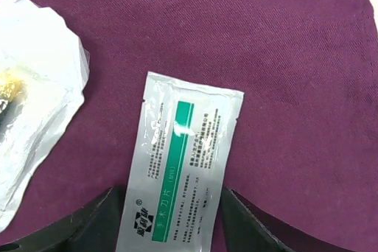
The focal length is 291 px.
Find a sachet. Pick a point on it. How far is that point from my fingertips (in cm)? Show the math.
Where the fingertips would meet: pixel (169, 194), depth: about 14.9 cm
Sachet: pixel (185, 156), depth: about 14.4 cm
Ahead = object depth - fingertip depth = 14.4 - 14.9 = -0.5 cm
Right of the fingertips: about 0.8 cm
Down from the fingertips: about -2.0 cm
Distance = sqrt(ahead^2 + right^2 + down^2) = sqrt((-0.5)^2 + 0.8^2 + (-2.0)^2) = 2.2 cm
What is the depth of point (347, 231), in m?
0.16
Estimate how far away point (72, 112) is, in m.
0.14
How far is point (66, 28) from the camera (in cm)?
12.2
